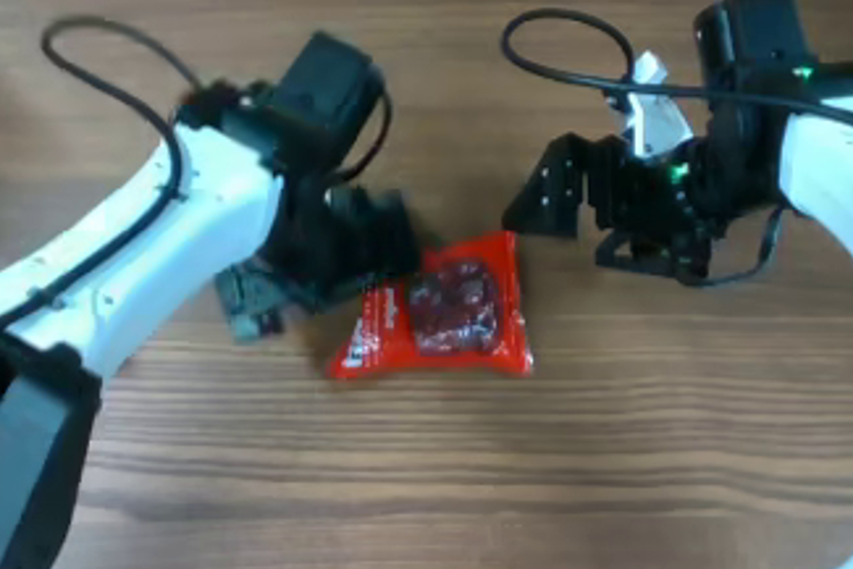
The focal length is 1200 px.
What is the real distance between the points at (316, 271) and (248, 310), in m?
0.059
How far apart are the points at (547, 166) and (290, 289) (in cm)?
19.1
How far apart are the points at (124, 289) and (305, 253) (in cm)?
23.8
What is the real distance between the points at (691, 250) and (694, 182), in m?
0.073
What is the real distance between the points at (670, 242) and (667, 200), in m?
0.040
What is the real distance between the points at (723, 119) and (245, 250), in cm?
28.1
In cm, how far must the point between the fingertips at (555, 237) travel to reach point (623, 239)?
5.4
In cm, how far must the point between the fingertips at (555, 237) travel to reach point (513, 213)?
5.4
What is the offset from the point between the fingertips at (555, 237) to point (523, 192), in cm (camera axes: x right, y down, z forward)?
-2.9, -3.1, -4.5
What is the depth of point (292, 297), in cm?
77.9
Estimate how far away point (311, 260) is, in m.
0.743
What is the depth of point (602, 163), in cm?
78.4
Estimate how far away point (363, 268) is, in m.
0.774
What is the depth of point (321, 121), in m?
0.686
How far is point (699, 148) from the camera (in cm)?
75.8
